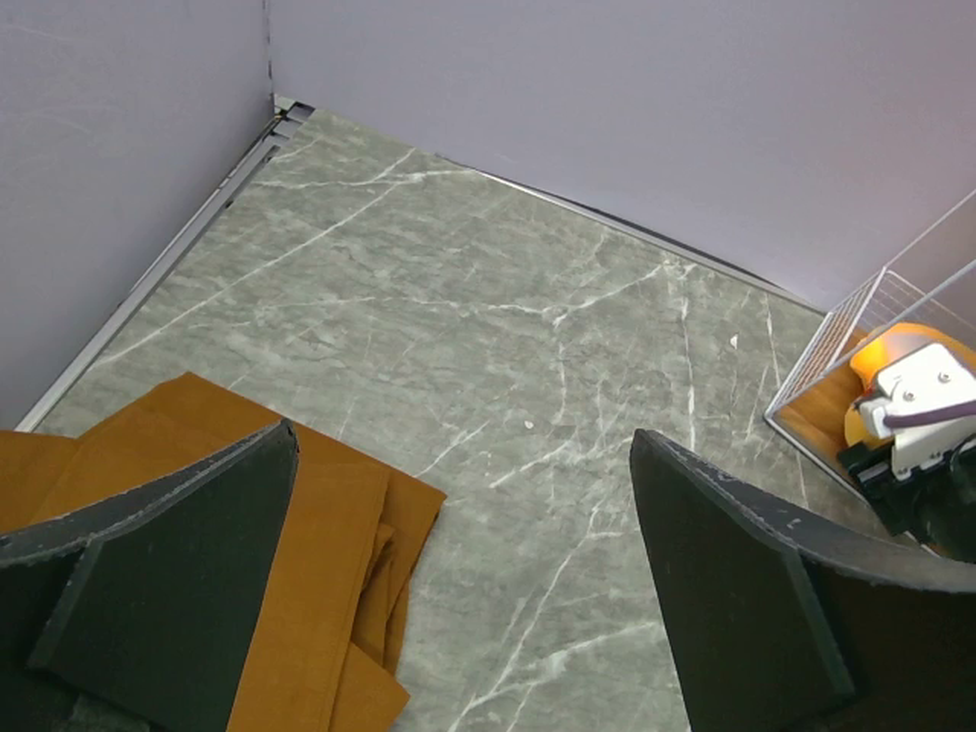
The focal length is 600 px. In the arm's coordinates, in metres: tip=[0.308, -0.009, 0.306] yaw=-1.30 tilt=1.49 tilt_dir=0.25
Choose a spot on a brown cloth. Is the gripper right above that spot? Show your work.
Brown cloth: pixel (327, 641)
Going straight down, the gripper lands at: (362, 634)
Gap right in the image ~ -0.021 m
Gap up in the image ~ -0.010 m
Image right, in the arm's axes = (cos(yaw), sin(yaw)) = (cos(-1.30), sin(-1.30)) = (0.267, -0.964)
Image up, in the arm's axes = (-sin(yaw), cos(yaw)) = (0.964, 0.267)
Move = gap right * image right + gap up * image up = -0.021 * (0.267, -0.964) + (-0.010) * (0.964, 0.267) = (-0.015, 0.018) m
Goal = tip + move = (0.308, -0.009) + (-0.015, 0.018) = (0.293, 0.009) m
Distance to move = sqrt((-0.015)**2 + 0.018**2) = 0.023 m
Lined up (within 0.02 m)? 0.023 >= 0.02, so no
